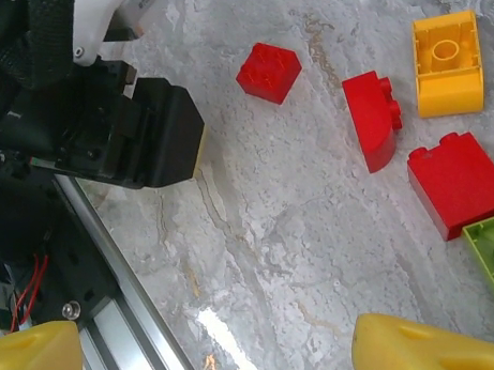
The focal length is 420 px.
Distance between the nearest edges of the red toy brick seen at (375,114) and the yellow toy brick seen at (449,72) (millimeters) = 10
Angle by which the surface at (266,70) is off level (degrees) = 5
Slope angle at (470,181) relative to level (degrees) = 1
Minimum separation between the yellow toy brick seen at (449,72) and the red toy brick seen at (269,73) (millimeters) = 70
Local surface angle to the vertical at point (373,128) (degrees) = 88
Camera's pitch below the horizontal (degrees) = 61
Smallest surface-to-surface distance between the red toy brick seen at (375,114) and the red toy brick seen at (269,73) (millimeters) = 46
